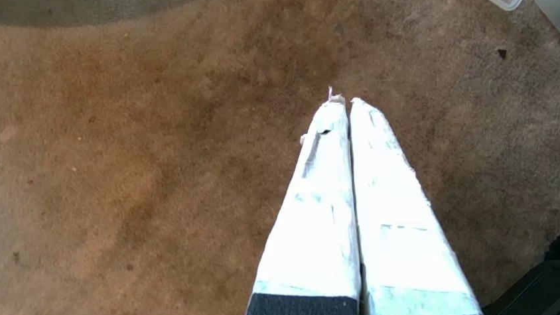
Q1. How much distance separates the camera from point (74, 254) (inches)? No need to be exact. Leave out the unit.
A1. 24

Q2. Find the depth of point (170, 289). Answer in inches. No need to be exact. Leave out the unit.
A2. 24

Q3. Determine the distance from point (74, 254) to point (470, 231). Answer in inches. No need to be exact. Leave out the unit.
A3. 21

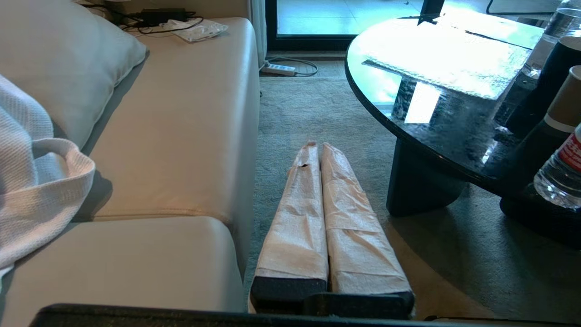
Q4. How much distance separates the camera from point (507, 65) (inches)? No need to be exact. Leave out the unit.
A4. 28

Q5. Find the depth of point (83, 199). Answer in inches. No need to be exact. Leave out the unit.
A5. 16

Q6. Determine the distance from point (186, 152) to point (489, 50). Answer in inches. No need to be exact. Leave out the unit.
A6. 32

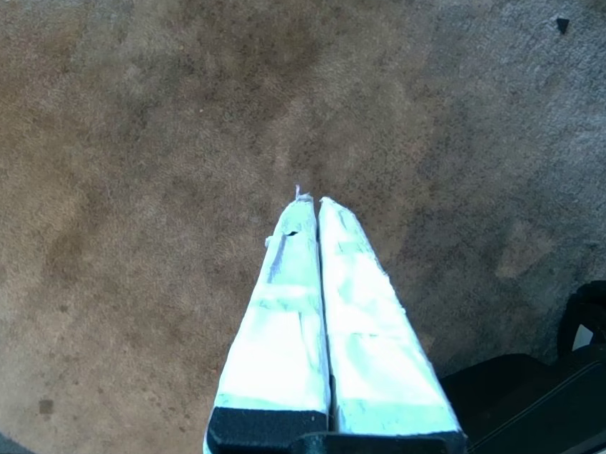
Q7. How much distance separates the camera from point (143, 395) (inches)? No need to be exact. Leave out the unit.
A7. 21

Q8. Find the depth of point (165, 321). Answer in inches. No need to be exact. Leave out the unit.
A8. 20

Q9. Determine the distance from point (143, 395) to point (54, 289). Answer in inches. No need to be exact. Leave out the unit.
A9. 6

